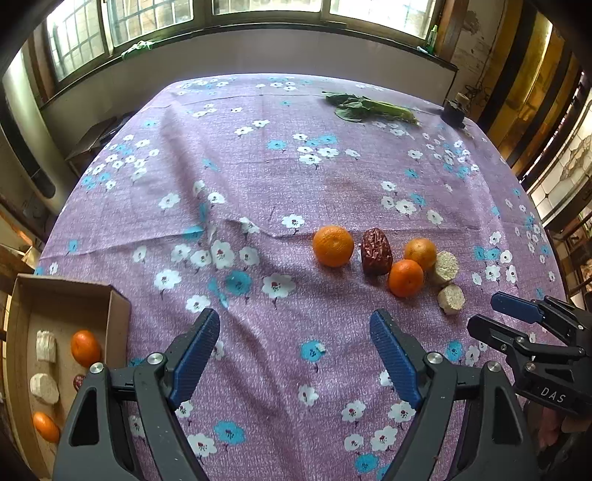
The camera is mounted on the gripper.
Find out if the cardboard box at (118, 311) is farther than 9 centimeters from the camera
yes

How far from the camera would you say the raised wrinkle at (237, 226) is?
roughly 19.2 centimeters

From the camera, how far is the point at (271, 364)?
roughly 13.6 centimeters

